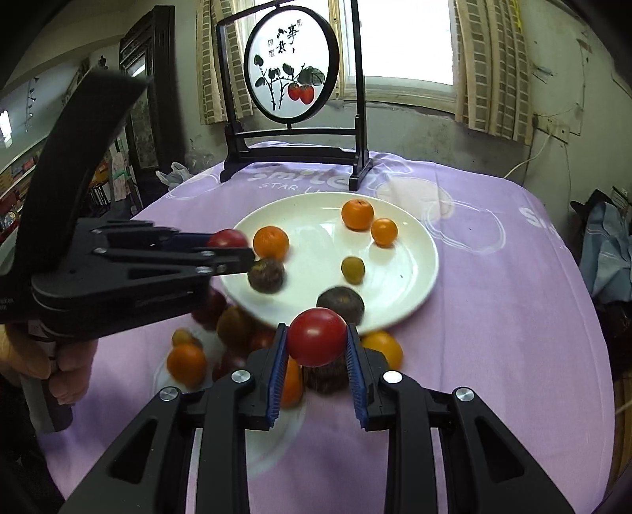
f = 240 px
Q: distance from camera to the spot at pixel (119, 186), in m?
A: 1.348 metres
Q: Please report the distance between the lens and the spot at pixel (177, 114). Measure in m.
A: 1.188 metres
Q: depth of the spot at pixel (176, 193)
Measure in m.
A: 0.513 metres
